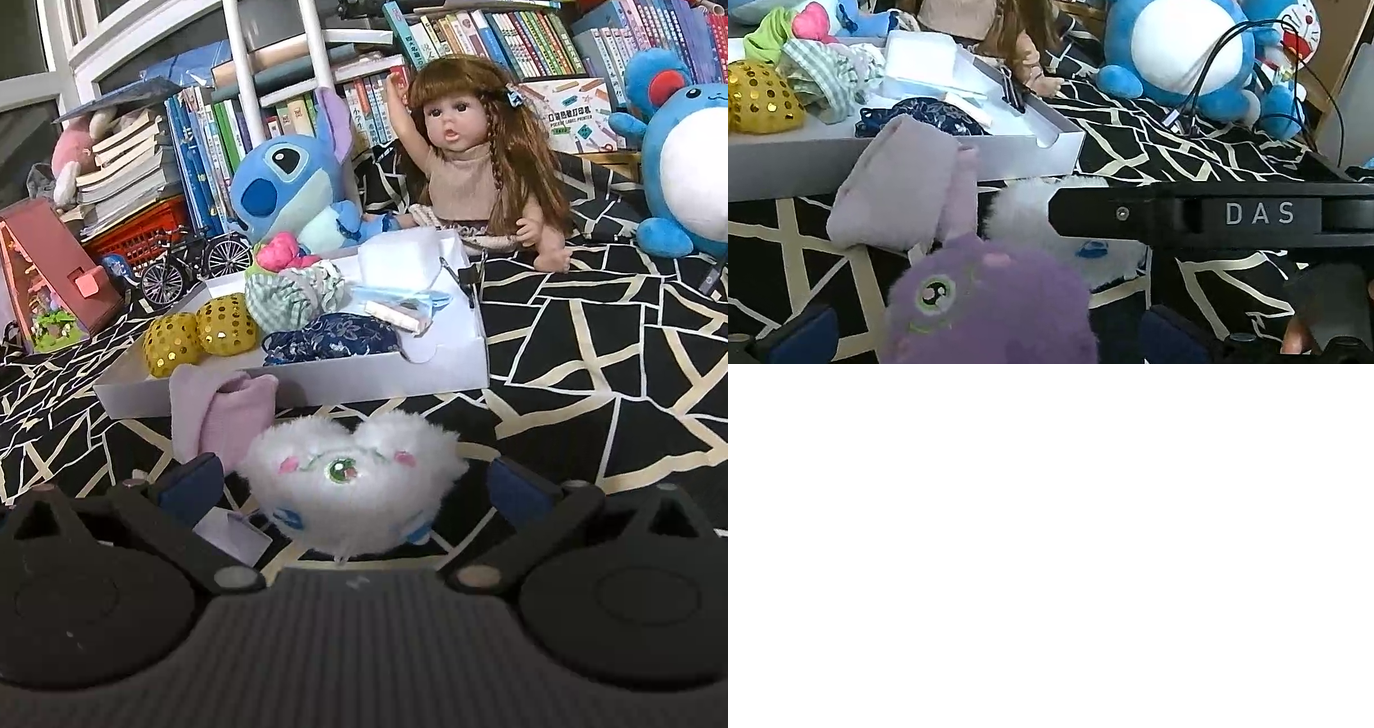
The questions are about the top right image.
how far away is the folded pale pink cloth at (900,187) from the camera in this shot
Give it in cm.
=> about 20.8 cm
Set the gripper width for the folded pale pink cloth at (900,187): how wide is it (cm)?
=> about 6.4 cm
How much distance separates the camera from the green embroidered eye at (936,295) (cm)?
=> about 15.7 cm
